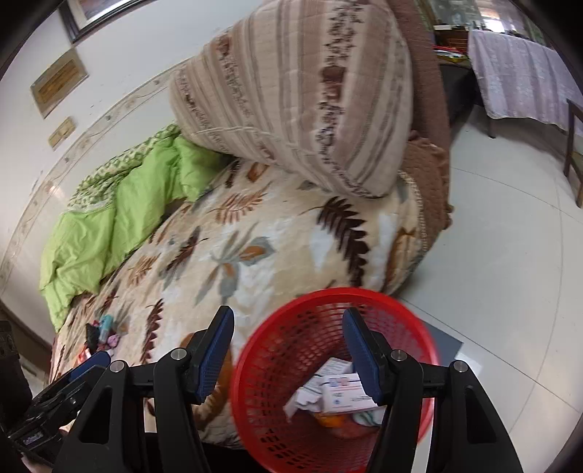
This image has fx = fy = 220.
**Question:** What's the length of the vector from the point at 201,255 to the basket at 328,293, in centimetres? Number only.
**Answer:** 29.6

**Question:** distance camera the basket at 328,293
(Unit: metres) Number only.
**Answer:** 0.244

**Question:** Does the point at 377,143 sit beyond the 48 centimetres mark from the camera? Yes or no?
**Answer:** No.

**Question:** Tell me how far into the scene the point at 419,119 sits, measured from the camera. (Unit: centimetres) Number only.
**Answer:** 37.0

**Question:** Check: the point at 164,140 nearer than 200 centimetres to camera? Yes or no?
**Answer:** Yes.

